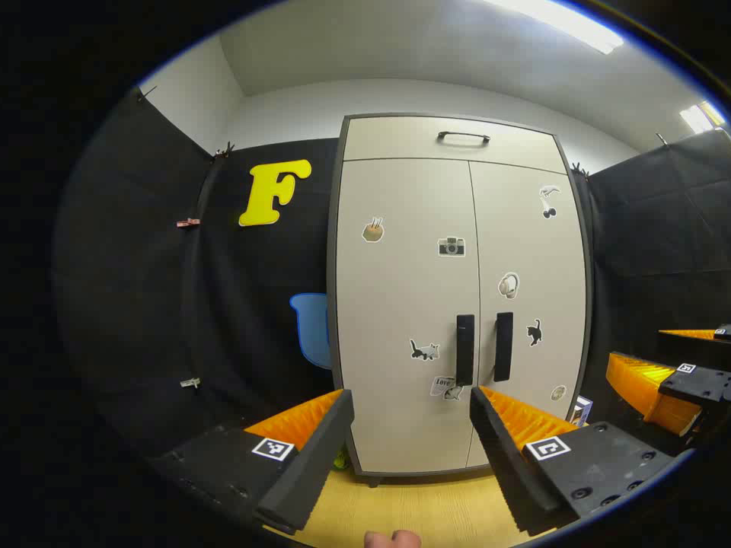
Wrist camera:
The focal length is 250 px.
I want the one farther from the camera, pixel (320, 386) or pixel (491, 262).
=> Pixel (320, 386) is farther.
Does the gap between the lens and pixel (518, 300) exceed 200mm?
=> yes
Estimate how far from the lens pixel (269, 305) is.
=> Roughly 834mm.
